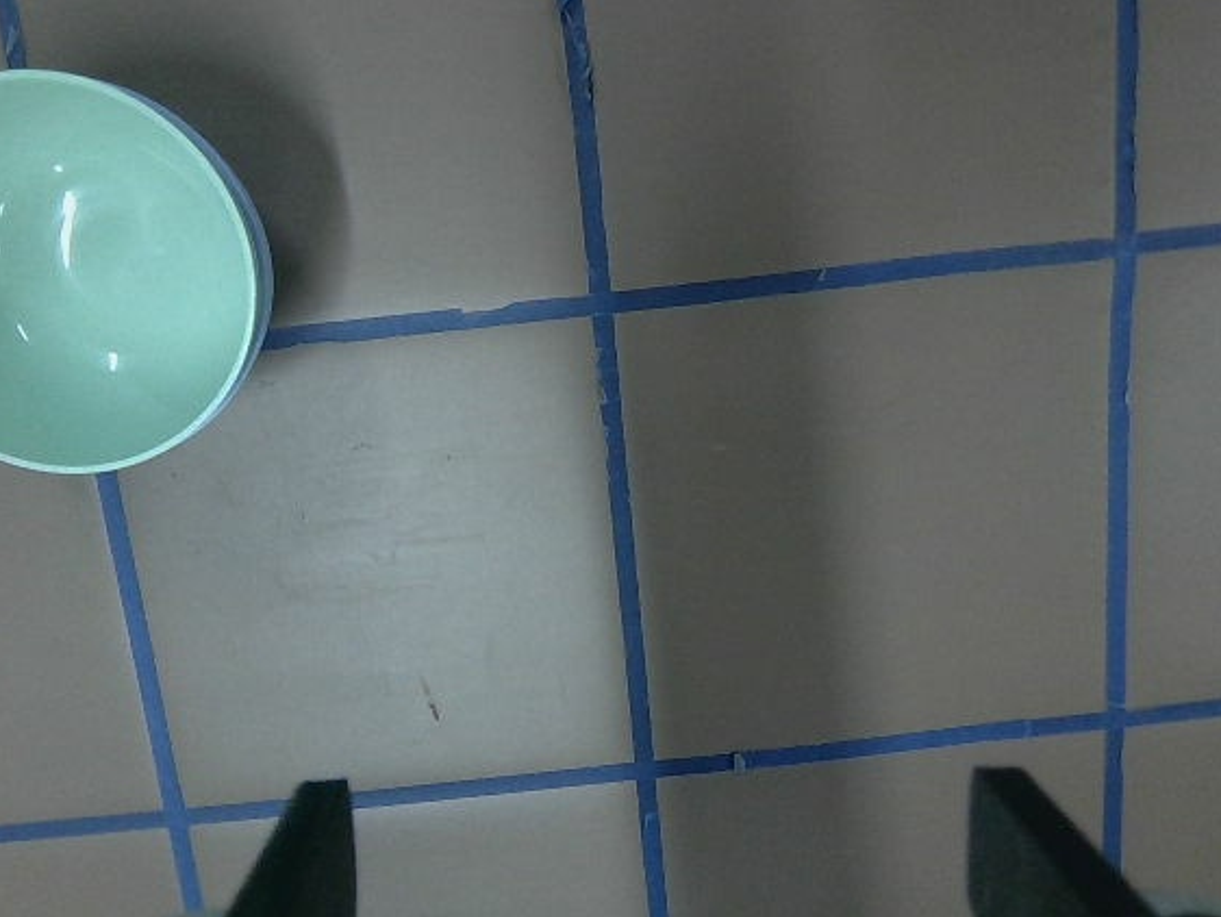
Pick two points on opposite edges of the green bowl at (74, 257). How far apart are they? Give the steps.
True size ~ 14.9 cm
Opposite edges: (72, 77), (72, 472)
Apparent size = 472 - 77 = 395 px
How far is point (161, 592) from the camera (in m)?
0.489
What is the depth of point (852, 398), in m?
0.475
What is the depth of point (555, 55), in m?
0.439
